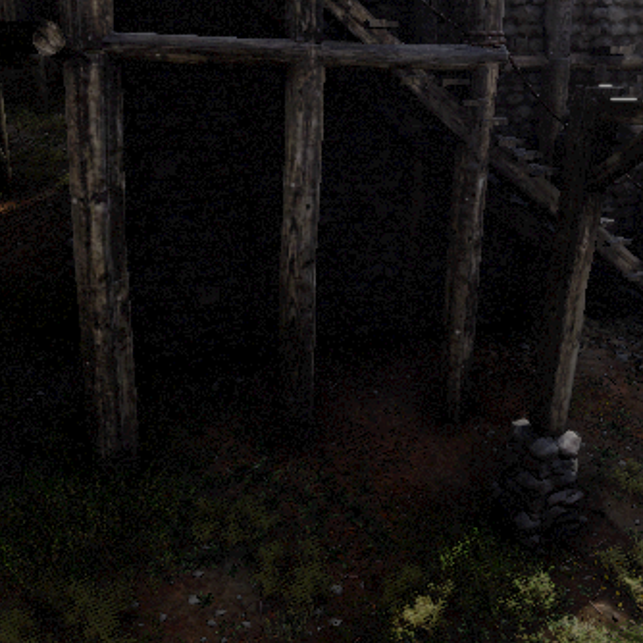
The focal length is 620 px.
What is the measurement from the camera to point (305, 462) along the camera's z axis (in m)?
8.18

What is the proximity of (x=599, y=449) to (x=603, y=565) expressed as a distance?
2.33 meters

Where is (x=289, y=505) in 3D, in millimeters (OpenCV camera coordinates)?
(-385, 2160, 7379)

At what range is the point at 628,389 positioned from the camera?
10.3m

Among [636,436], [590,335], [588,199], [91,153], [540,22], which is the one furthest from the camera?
[590,335]

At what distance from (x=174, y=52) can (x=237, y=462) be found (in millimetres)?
4946

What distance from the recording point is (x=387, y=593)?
6.08 m

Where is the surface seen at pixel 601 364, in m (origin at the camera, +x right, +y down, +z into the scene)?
(4.87, 0.74, 10.90)

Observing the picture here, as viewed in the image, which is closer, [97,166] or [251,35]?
[97,166]

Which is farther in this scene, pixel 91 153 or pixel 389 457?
pixel 389 457

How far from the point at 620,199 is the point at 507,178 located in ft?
15.7

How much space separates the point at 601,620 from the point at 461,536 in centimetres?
149

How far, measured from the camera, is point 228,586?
624 centimetres

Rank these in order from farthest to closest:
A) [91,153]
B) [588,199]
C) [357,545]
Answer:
[357,545], [91,153], [588,199]

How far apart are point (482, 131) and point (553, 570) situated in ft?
16.8

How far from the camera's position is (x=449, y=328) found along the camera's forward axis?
8720mm

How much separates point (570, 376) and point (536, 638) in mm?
2514

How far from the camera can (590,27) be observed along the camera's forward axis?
10.2 meters

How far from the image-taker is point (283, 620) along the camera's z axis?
19.2 feet

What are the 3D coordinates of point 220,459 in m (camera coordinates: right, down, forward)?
(-1.32, 1.77, 8.03)

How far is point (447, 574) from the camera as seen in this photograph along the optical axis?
643cm

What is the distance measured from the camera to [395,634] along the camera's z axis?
19.0 ft

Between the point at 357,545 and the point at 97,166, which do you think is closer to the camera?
the point at 97,166
